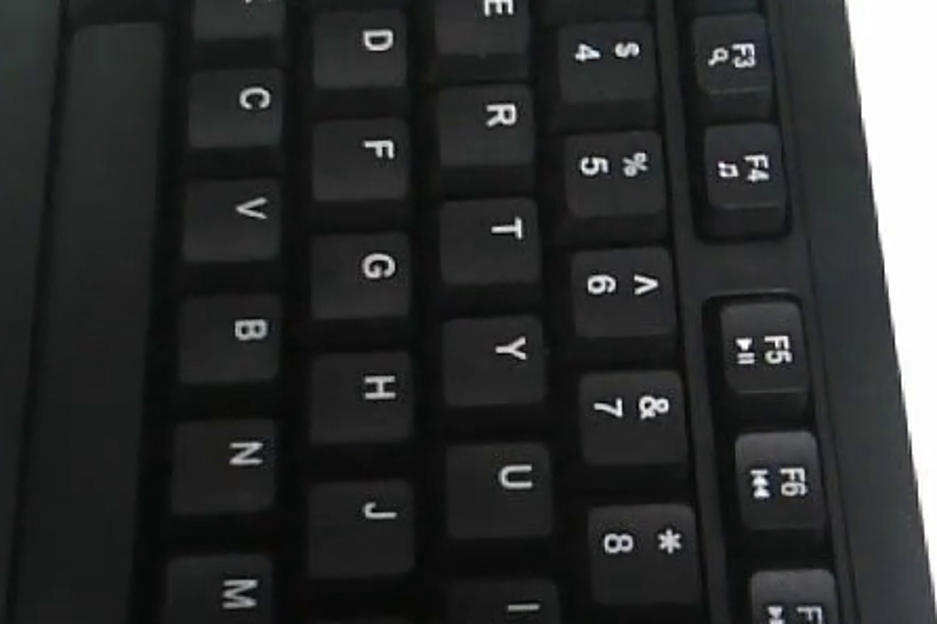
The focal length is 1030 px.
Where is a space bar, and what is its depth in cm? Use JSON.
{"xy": [80, 492], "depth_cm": 14.4}
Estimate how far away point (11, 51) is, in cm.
16.8
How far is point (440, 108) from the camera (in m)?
0.158
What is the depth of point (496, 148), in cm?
15.6
